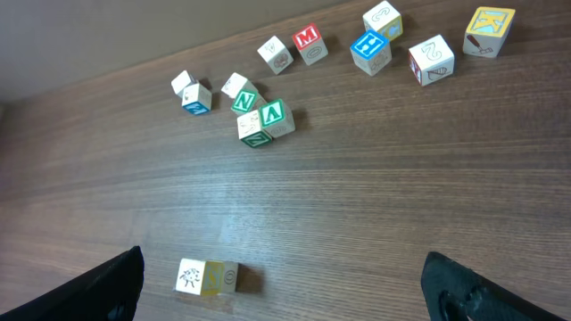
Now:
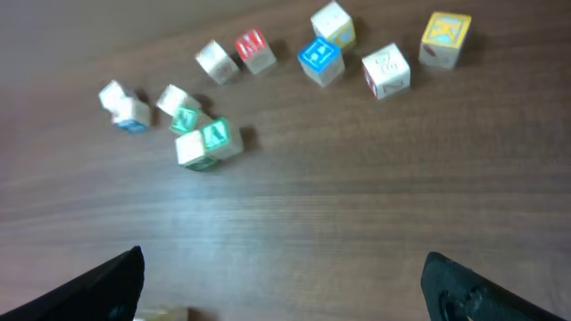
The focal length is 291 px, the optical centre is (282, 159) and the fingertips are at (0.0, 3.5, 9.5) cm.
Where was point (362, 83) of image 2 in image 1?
[407, 71]
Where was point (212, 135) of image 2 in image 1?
[270, 113]
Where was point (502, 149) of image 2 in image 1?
[543, 129]
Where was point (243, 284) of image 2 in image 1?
[289, 245]
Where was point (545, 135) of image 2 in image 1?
out of view
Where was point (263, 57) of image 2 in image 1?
[317, 49]
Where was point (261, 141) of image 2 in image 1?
[312, 122]
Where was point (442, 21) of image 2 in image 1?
[486, 14]
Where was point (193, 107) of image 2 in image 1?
[253, 91]
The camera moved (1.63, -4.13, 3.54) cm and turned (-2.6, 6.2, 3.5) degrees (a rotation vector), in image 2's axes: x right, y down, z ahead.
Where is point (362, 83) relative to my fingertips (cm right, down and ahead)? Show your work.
Match in image 1: (407, 71)
Lens distortion: small
With the camera's turn undone = (407, 71) rotated by (2.6, -6.2, -3.5) degrees = (367, 54)
Disparity in y = 54 - 83 = -29 px
Pixels from centre = 54 - 159 = -105 px
Depth = (focal length · move down - pixels from centre · move ahead) / disparity = (291 · (-4.13) - (-105) · 3.54) / (-29) = (-1201.83 - (-371.7)) / (-29) = -830.13 / (-29) = 28.6 cm
Right of the camera = (x - centre x) · depth / focal length = (362 - 282) · 28.6 / 291 = 7.9 cm
Down from the camera = (y - centre y) · depth / focal length = (83 - 159) · 28.6 / 291 = -7.5 cm
From the fingertips = (right, down, depth) - fingertips = (7.9, -7.5, 28.6) - (0.0, 3.5, 9.5) = (7.9, -11.0, 19.1) cm
If I closed now, would that point be between the fingertips? no
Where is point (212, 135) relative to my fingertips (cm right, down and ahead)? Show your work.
Match in image 1: (270, 113)
Lens distortion: small
With the camera's turn undone = (270, 113) rotated by (2.6, -6.2, -3.5) degrees = (235, 101)
Disparity in y = 101 - 135 = -34 px
Pixels from centre = 101 - 159 = -58 px
Depth = (focal length · move down - pixels from centre · move ahead) / disparity = (291 · (-4.13) - (-58) · 3.54) / (-34) = (-1201.83 - (-205.32)) / (-34) = -996.51 / (-34) = 29.3 cm
Right of the camera = (x - centre x) · depth / focal length = (212 - 282) · 29.3 / 291 = -7.0 cm
Down from the camera = (y - centre y) · depth / focal length = (135 - 159) · 29.3 / 291 = -2.4 cm
From the fingertips = (right, down, depth) - fingertips = (-7.0, -2.4, 29.3) - (0.0, 3.5, 9.5) = (-7.0, -5.9, 19.8) cm
If I closed now, would that point be between the fingertips? no
